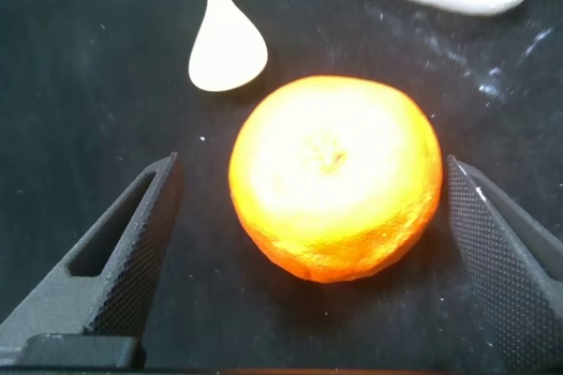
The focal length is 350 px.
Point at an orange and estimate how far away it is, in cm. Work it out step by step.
Position in the image: (334, 177)
Edges: (228, 178), (441, 178)
Size in the image = 441 - 228 = 213 px
Real size ≈ 6.9 cm
Distance = focal length × real size / size in the image = 350 × 6.9 / 213 = 11.3 cm
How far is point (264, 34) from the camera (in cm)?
18.5
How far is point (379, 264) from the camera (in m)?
0.110
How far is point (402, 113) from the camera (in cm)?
11.0
